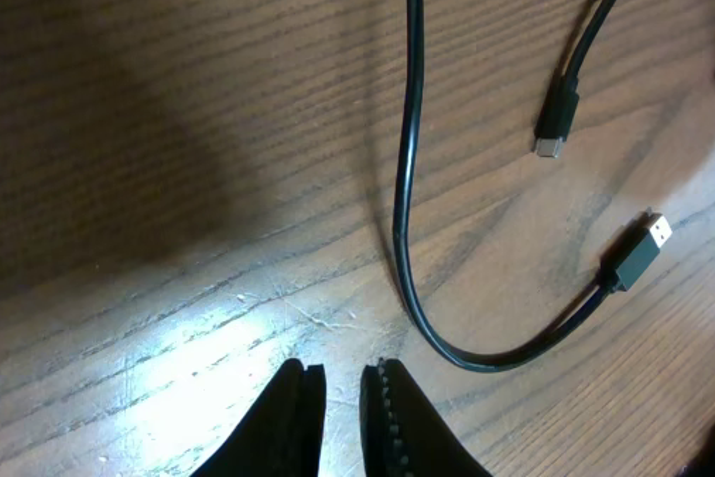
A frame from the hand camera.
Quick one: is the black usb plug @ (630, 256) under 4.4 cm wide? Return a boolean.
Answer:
true
